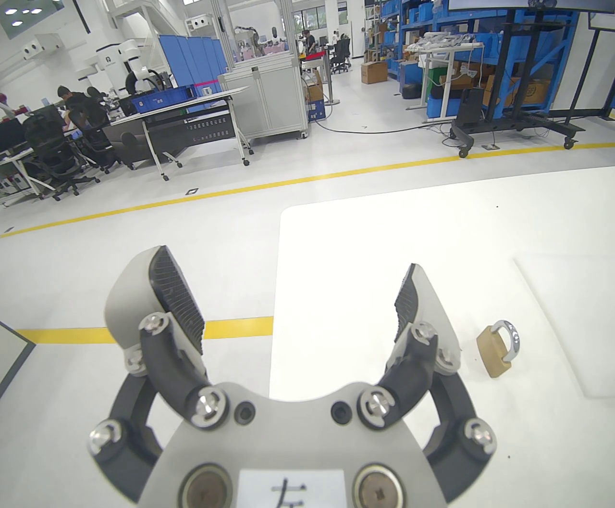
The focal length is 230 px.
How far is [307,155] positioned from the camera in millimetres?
2425

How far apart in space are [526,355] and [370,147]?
243.2 centimetres

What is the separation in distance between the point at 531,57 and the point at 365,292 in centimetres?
263.2

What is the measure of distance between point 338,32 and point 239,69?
4.553m

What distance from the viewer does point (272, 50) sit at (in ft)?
8.211

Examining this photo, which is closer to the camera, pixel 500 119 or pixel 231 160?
pixel 500 119

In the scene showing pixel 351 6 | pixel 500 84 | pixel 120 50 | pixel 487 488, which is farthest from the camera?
pixel 351 6

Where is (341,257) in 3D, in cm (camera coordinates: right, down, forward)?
(6.9, 0.5, 38.4)

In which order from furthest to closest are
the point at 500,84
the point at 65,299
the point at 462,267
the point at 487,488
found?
the point at 500,84 → the point at 65,299 → the point at 462,267 → the point at 487,488

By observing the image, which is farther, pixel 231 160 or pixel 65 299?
pixel 231 160

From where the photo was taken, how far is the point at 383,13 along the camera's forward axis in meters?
3.820

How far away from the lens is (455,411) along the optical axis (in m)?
0.070

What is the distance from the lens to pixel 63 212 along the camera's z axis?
2.511m

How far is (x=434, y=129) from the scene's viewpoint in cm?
235.1

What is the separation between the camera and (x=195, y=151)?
10.293 ft

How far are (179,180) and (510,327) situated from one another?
2.890 meters

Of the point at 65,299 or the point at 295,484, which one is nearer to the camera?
the point at 295,484

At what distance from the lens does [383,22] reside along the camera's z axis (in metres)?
4.030

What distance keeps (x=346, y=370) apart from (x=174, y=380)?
0.237m

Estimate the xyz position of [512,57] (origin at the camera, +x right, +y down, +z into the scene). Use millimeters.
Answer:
(1771, -1625, 1687)

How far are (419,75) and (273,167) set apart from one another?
107.37 inches

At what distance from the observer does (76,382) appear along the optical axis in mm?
1044

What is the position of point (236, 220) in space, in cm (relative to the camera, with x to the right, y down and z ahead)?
(-48.2, -26.0, 176.5)
